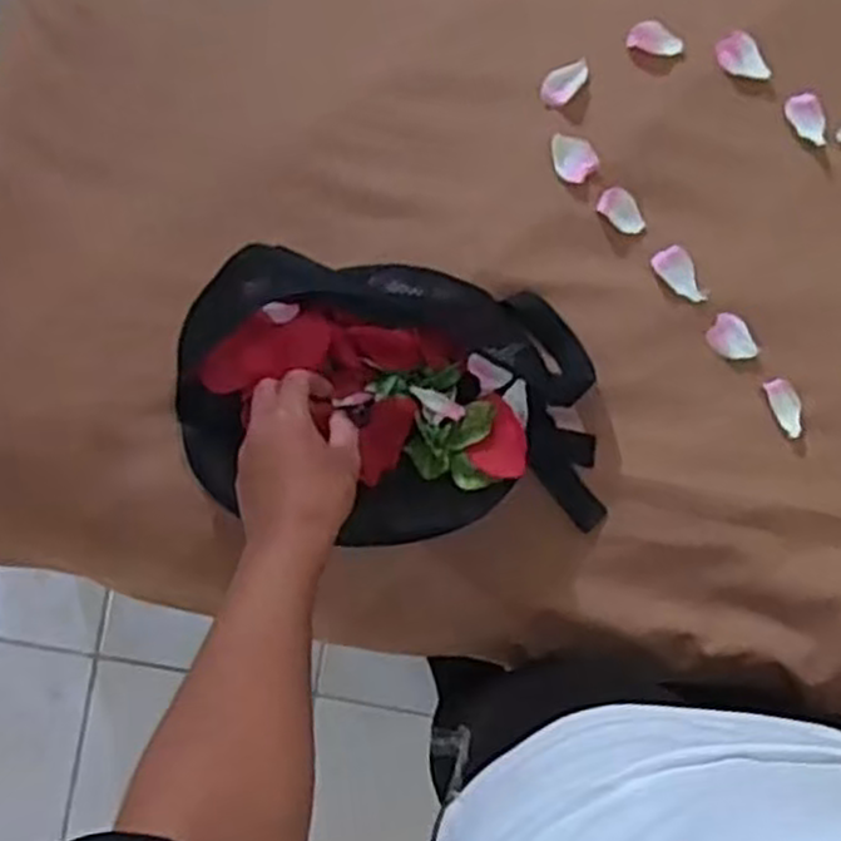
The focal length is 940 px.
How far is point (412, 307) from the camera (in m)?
0.66
